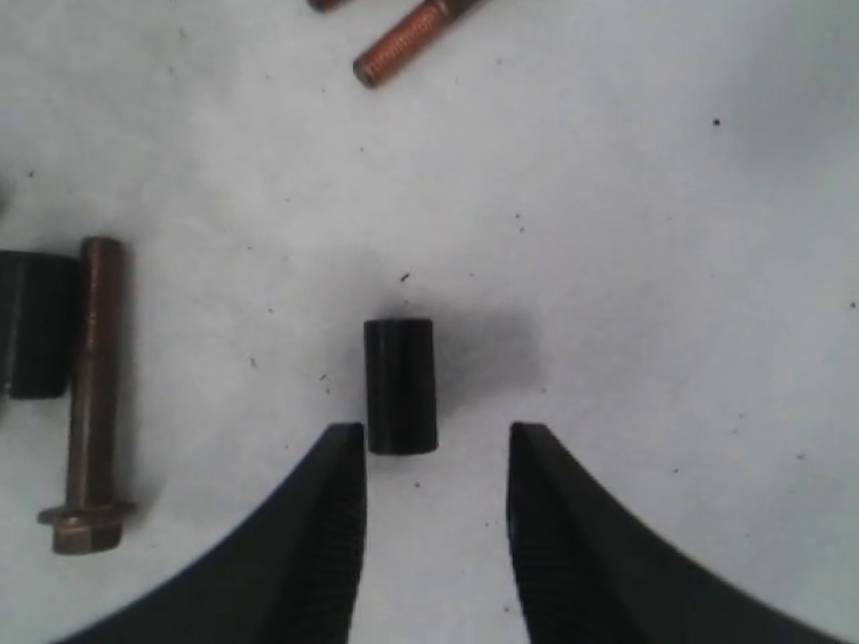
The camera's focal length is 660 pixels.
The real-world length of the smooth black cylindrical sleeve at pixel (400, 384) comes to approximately 3 centimeters.
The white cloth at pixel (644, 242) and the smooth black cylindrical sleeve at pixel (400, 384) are 8 centimeters apart.
